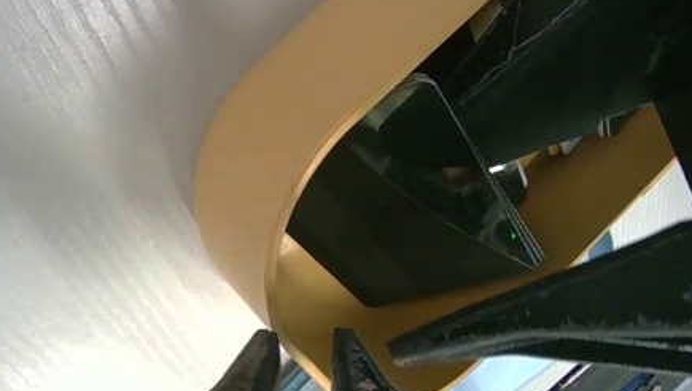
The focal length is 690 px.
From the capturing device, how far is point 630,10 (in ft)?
0.417

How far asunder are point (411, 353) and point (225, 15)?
8.5 cm

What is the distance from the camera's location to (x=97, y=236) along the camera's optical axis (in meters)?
0.154

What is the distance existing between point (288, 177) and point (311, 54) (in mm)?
30

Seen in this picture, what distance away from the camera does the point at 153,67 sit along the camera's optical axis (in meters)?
0.146

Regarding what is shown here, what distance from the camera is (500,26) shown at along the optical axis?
0.140m

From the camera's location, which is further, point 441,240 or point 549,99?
point 441,240

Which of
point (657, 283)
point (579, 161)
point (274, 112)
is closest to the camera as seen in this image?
point (657, 283)

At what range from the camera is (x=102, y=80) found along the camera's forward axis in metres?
0.140

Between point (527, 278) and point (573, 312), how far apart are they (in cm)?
7.8

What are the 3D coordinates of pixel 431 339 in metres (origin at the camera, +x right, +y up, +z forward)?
(0.018, -0.031, 0.148)

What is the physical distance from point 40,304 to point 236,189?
0.184 feet

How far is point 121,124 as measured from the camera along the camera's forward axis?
0.146m

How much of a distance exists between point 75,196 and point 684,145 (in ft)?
0.448

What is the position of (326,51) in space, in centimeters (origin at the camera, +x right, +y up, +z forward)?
(-0.4, 2.9, 14.1)

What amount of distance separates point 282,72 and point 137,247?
0.181 feet

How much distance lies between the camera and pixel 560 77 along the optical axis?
0.143 m

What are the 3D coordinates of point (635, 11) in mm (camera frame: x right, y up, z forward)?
(52, 33, 128)

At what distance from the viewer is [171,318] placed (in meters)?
0.177

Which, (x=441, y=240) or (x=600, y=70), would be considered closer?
(x=600, y=70)

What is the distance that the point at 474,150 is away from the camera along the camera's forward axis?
0.163 m

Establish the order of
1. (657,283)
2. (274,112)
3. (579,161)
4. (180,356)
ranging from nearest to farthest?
1. (657,283)
2. (274,112)
3. (180,356)
4. (579,161)
